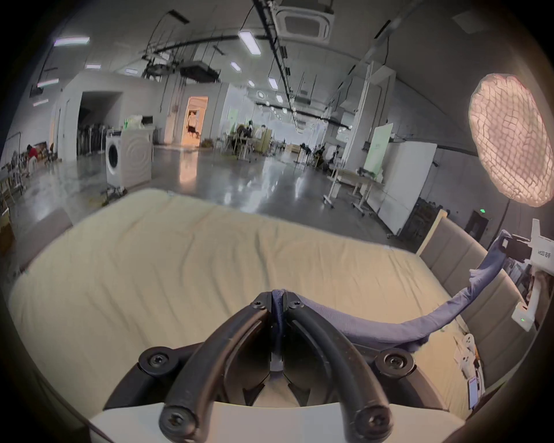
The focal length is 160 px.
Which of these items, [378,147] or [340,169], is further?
[378,147]

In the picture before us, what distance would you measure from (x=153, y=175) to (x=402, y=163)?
185.22 inches

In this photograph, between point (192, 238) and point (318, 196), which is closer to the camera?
point (192, 238)

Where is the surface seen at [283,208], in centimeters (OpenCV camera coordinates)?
(9.3, -19.4, 234.8)

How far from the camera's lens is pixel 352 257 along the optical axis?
713 mm

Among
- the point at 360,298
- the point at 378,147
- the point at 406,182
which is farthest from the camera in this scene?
the point at 378,147

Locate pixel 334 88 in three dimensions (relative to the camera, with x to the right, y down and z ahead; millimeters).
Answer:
(2605, -6041, 5541)

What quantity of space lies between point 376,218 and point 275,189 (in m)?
2.250

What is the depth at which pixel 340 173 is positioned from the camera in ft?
9.093

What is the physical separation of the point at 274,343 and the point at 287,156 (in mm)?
7290

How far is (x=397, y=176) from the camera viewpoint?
2666 mm

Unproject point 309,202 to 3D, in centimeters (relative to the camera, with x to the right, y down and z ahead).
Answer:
(56.4, -34.7, 286.1)

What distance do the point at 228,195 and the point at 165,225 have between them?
179.1cm

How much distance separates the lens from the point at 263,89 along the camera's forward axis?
5.673 metres

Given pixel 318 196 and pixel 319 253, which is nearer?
pixel 319 253

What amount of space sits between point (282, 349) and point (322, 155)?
24.929 feet

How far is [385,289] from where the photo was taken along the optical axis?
0.549 meters

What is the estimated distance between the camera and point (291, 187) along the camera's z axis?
341.9cm

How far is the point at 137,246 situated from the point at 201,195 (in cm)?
182.1

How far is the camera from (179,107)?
5185 millimetres

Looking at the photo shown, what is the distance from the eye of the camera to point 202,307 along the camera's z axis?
1.125ft

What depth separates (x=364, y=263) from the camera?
0.695 metres

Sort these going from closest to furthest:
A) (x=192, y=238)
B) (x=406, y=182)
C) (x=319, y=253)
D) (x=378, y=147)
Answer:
1. (x=192, y=238)
2. (x=319, y=253)
3. (x=406, y=182)
4. (x=378, y=147)
